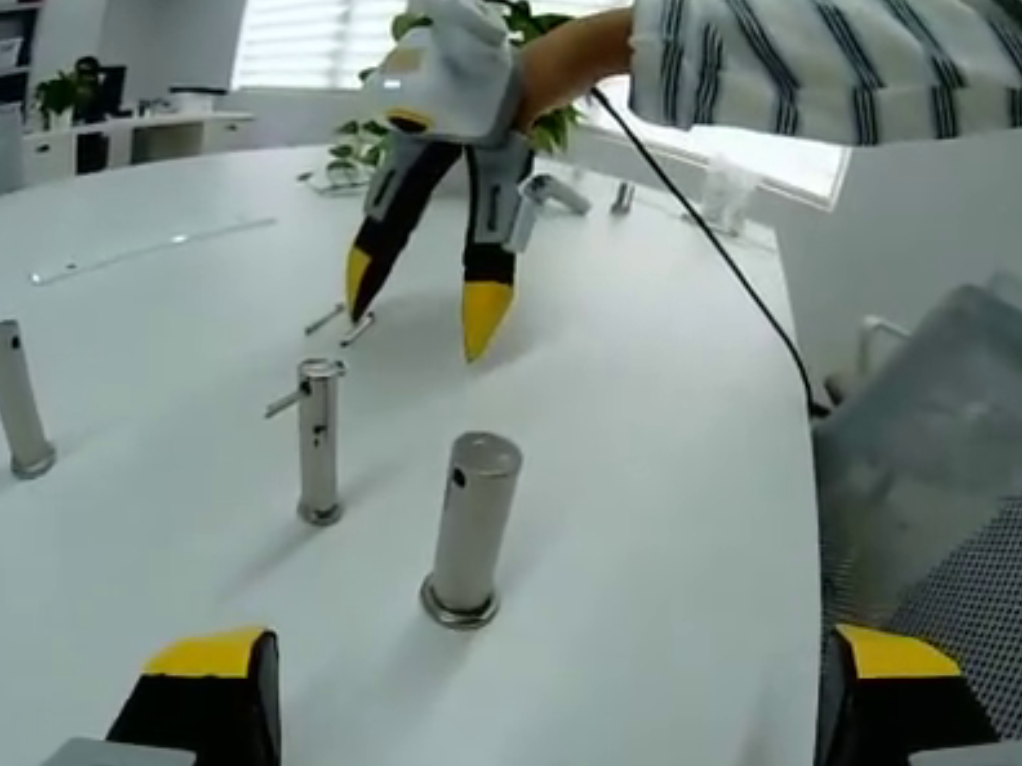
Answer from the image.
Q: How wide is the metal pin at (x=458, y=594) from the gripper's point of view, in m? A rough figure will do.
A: 0.02 m
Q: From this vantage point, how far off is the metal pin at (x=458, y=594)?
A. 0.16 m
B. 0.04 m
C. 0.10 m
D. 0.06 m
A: A
